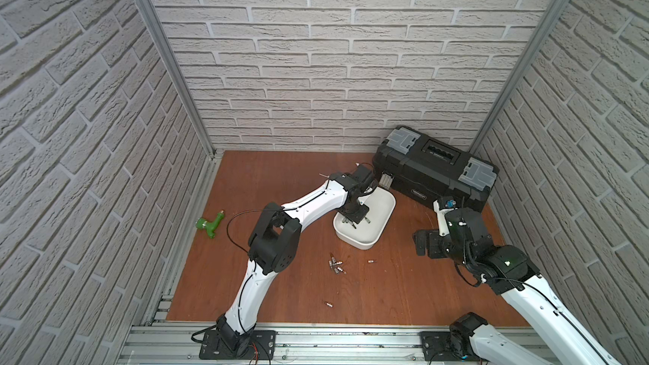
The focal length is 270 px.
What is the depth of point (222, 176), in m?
1.15
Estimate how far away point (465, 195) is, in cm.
88.6
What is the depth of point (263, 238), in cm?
57.4
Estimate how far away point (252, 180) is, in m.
1.13
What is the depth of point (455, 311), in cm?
81.8
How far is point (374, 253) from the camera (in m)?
0.93
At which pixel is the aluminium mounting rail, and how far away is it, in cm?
(295, 345), 76.6 cm
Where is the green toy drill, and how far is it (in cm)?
(210, 226), 97.3 cm
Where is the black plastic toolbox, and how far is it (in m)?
(467, 181), 0.901 m
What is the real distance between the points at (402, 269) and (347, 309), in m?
0.22
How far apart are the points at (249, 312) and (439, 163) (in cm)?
75.5
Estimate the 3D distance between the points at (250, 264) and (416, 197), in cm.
67.2
